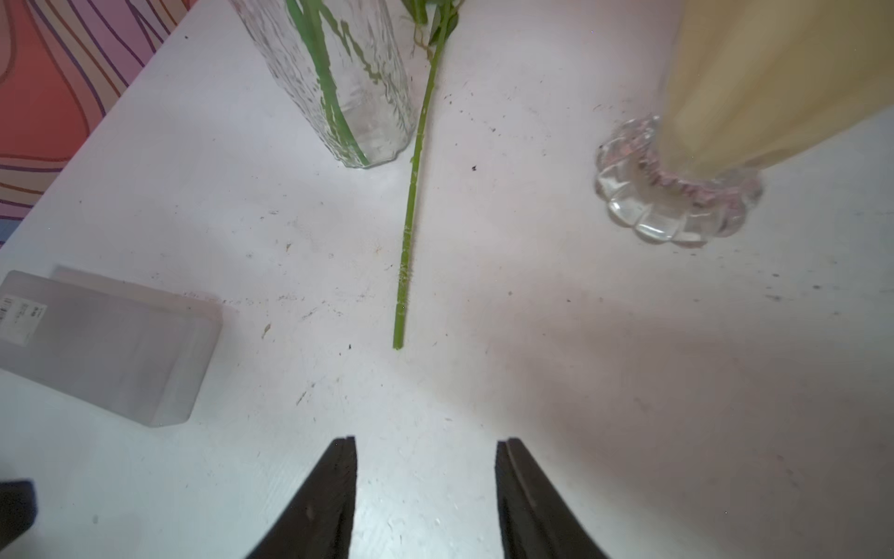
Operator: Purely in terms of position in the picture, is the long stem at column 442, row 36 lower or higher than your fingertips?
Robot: Higher
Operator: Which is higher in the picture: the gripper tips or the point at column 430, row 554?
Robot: The gripper tips
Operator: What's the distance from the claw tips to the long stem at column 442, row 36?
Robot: Around 31.1 centimeters
